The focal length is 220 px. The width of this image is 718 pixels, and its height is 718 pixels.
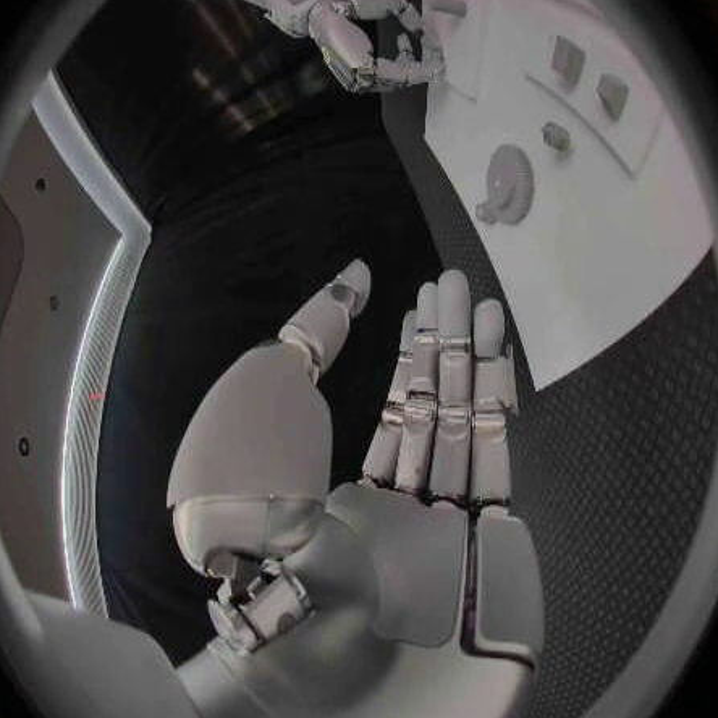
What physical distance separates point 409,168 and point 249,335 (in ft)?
2.63

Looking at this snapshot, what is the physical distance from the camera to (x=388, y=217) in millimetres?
988

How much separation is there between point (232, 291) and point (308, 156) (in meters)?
0.89

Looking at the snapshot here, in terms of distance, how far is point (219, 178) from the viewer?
1.27m

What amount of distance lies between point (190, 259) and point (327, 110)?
1.19 metres

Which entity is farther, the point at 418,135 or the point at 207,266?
the point at 207,266

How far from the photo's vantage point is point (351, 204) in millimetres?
1038

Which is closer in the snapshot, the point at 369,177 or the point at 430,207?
the point at 430,207

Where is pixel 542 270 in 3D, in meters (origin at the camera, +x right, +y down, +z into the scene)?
(0.160, -0.061, 0.149)

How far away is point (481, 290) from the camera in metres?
0.28

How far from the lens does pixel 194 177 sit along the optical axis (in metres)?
1.25

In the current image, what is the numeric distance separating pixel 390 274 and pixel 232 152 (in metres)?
1.46

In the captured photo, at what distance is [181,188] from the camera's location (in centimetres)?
127.9

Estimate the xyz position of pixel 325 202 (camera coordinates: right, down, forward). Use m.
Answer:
(-0.172, -0.665, 1.064)

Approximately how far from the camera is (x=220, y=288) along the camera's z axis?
1.01 m

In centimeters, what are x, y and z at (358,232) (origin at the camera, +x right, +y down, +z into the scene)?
(-0.2, -47.7, 98.0)

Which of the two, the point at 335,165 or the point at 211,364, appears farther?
the point at 335,165

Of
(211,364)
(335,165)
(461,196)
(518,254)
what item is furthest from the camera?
(335,165)

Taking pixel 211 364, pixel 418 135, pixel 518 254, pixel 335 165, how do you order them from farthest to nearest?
pixel 335 165 > pixel 211 364 > pixel 418 135 > pixel 518 254

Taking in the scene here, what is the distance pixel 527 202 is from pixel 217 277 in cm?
130.7

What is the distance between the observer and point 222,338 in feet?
3.02

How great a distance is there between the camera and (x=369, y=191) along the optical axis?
3.448 ft

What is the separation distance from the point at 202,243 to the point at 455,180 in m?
1.50
